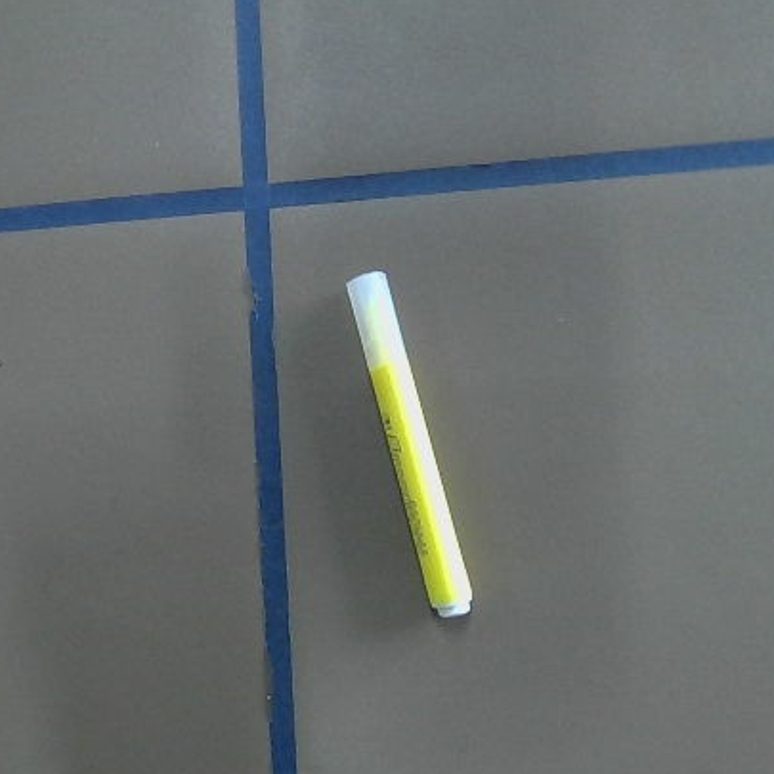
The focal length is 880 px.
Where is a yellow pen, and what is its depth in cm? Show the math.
Pixel: (408, 438)
Edge pixels: (363, 274), (455, 615)
Apparent size = sqrt((455 - 363)^2 + (615 - 274)^2) = 353 px
True size: about 13.3 cm
Distance from the camera = focal length * true size / apparent size = 880 * 13.3 / 353 = 33.2 cm
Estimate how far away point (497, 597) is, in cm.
33.8
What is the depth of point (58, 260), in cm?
36.3
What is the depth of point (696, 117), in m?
0.338
